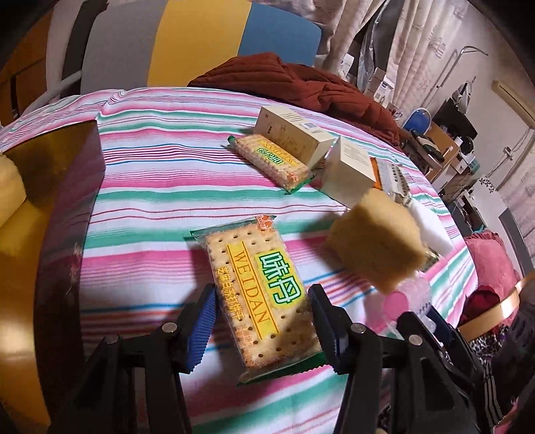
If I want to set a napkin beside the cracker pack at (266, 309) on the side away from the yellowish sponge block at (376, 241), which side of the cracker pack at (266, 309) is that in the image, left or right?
Left
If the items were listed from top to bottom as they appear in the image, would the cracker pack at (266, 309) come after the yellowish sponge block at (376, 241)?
Yes
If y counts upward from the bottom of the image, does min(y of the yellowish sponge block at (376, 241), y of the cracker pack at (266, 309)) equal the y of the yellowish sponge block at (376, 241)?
No
